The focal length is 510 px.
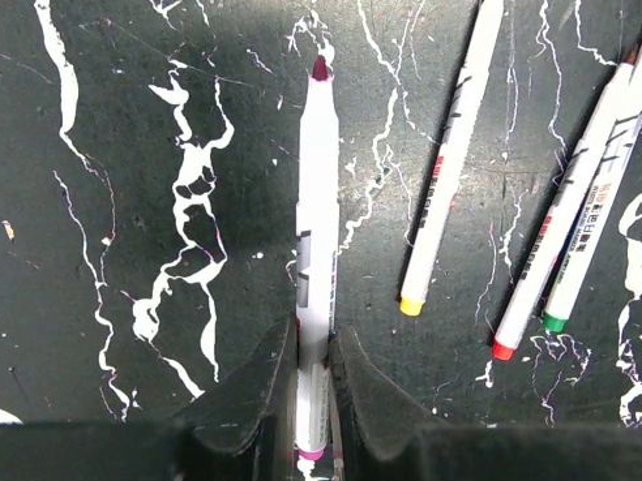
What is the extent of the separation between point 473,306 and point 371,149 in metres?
0.086

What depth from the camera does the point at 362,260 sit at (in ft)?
0.707

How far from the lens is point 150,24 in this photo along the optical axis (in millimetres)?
177

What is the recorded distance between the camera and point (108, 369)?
0.741 feet

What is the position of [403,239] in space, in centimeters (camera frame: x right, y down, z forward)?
(3.4, 0.0, 21.4)

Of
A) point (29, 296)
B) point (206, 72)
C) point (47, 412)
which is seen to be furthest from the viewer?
point (47, 412)

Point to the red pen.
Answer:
[551,231]

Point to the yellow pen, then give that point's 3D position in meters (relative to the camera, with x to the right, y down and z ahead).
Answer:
(453,144), at (0.049, -0.036, 0.191)

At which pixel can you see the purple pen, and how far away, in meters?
(317, 196), 0.117 meters

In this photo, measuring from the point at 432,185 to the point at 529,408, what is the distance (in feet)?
0.440

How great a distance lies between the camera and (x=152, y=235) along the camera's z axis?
204mm

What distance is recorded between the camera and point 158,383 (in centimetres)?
23.0

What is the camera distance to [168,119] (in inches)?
7.43

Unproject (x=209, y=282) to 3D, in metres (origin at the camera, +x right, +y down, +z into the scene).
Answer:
(-0.047, 0.018, 0.214)

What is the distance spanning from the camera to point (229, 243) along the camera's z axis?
0.208 metres

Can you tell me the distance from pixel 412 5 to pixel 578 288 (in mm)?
134

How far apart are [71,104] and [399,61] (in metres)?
0.119

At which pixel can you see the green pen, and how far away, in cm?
(603, 196), 20.3 cm

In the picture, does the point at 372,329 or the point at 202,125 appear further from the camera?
the point at 372,329

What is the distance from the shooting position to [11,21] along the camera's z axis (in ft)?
0.568

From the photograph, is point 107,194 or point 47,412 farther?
point 47,412
